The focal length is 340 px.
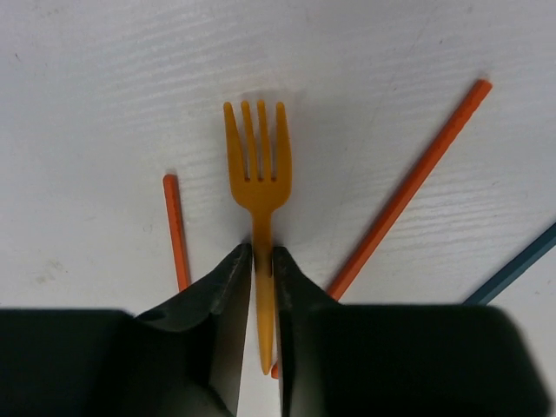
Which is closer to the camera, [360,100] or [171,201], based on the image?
[360,100]

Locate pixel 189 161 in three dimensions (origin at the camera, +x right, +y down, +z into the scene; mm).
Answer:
(-30, -19, 121)

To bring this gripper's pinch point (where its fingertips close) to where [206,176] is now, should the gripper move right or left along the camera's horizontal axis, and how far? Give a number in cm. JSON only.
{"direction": "left", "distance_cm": 2.0}

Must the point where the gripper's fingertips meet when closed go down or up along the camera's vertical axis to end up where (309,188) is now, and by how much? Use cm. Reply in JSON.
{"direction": "up", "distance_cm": 2.7}

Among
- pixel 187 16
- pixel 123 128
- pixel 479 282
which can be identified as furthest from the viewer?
pixel 479 282

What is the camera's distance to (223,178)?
0.126 metres

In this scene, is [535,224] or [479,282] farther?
[479,282]

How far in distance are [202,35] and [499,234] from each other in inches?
5.39

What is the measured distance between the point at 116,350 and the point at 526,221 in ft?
0.513

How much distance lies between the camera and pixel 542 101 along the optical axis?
0.348ft

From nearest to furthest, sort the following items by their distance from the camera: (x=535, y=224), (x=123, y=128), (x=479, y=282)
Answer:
(x=123, y=128) < (x=535, y=224) < (x=479, y=282)

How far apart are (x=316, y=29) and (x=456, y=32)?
4.0cm

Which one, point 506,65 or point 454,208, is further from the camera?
point 454,208

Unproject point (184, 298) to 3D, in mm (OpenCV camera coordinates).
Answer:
(-23, 22, 86)

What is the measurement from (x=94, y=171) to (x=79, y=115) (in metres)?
0.022

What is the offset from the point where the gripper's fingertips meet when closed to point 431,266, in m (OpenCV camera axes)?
(0.076, 0.007, 0.003)

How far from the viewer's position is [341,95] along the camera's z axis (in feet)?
0.348

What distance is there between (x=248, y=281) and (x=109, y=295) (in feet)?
0.264

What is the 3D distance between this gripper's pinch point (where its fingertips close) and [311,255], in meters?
0.022

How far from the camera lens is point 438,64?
0.100 meters

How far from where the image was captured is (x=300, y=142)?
116 millimetres

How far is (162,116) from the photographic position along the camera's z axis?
111 mm

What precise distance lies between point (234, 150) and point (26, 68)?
0.068m

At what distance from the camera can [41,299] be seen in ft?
0.563

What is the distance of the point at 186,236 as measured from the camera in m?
0.144

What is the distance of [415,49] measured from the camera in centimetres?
9.8

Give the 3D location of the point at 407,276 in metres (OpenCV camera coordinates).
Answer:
(0.061, 0.029, 0.157)
